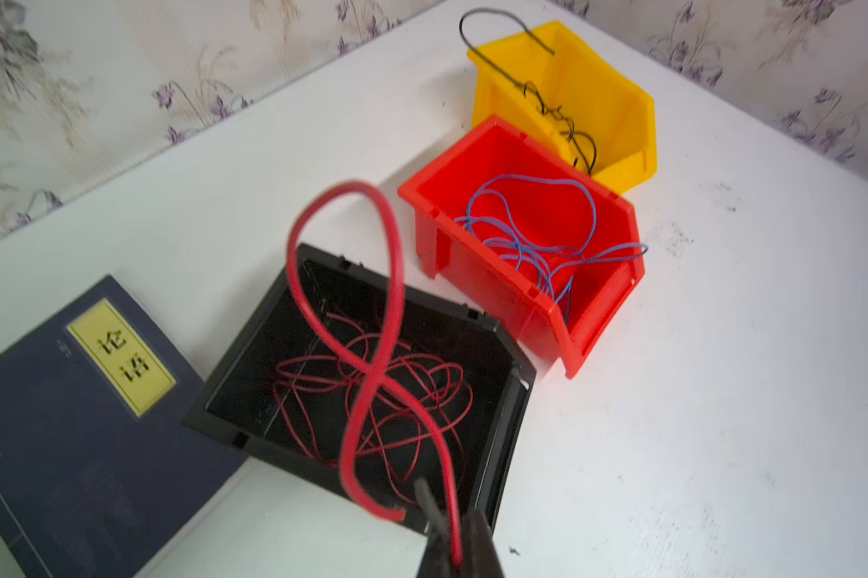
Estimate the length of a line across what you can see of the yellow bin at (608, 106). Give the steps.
Actual span ≈ 19.6 cm
Edge pixels: (467, 51), (655, 138)
Span in the image = sqrt((655 - 467)^2 + (138 - 51)^2) = 207 px
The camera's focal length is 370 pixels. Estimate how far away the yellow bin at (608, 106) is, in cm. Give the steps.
Depth = focal length * actual span / span in the image = 370 * 19.6 / 207 = 35.0 cm
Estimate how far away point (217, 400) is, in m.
0.204
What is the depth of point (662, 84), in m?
0.502
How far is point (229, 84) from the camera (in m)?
0.413
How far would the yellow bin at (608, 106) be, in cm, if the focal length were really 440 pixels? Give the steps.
Depth = focal length * actual span / span in the image = 440 * 19.6 / 207 = 41.7 cm
